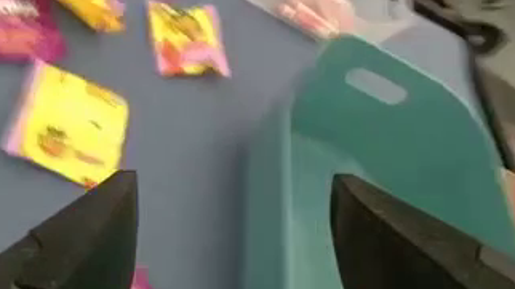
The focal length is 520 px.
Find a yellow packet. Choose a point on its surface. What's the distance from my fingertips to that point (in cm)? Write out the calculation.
Where the fingertips would meet: pixel (241, 189), depth ~ 10.9 cm
Yellow packet: pixel (67, 128), depth ~ 35.8 cm
Ahead = object depth - fingertip depth = 35.8 - 10.9 = 24.9 cm
Right of the fingertips ~ -9.6 cm
Down from the fingertips ~ 0.0 cm
Total distance = sqrt(ahead**2 + right**2 + down**2) = sqrt(24.9**2 + (-9.6)**2 + 0.0**2) = 26.7 cm
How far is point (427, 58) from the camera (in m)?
0.715
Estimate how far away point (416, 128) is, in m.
0.457
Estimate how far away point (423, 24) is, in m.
0.760
